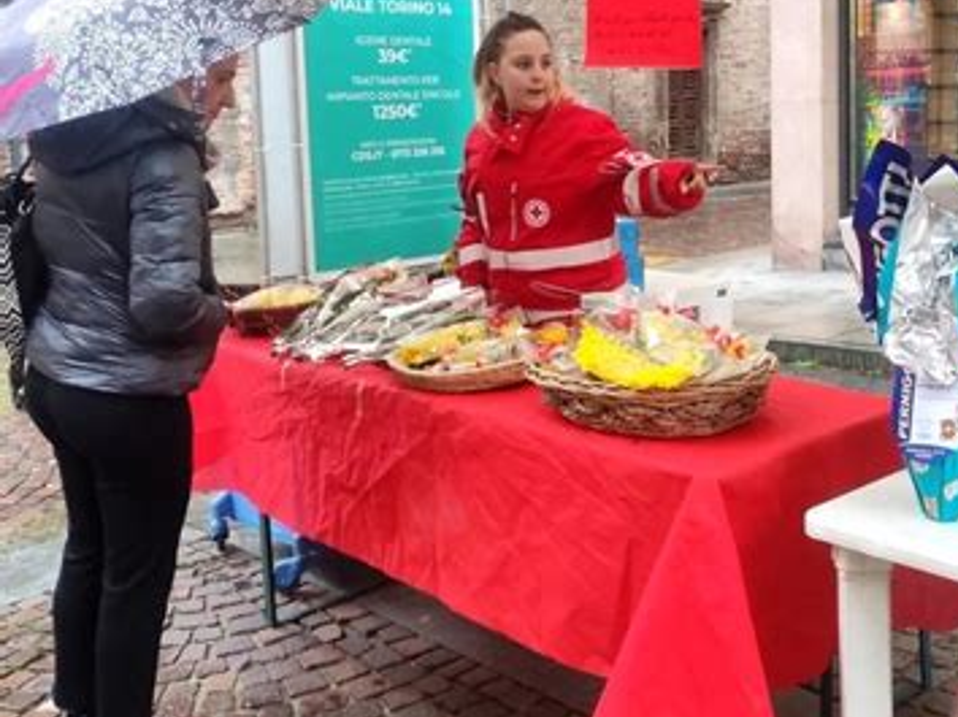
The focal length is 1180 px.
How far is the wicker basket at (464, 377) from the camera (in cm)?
270.9
